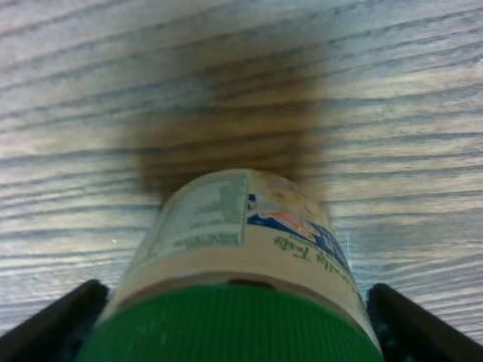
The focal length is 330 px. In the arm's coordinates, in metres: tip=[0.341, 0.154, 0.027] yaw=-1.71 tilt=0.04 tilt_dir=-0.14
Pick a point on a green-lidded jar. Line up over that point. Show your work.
Green-lidded jar: at (238, 290)
Spot straight below the gripper: (246, 237)
Error right in the image ≈ -0.002 m
Error up in the image ≈ 0.026 m, ignoring height (the point only appears below the landing spot because of the viewpoint)
Image right, in the arm's axes = (cos(yaw), sin(yaw)) = (cos(-1.71), sin(-1.71)) = (-0.139, -0.990)
Image up, in the arm's axes = (-sin(yaw), cos(yaw)) = (0.990, -0.139)
Move = error right × image right + error up × image up = -0.002 × (-0.139, -0.990) + 0.026 × (0.990, -0.139) = (0.026, -0.002) m
Goal = tip + move = (0.341, 0.154) + (0.026, -0.002) = (0.367, 0.152) m
Length of the move = √(0.026² + (-0.002)²) = 0.026 m
Lined up to begin with (within 0.02 m)? 0.026 ≥ 0.02, so no
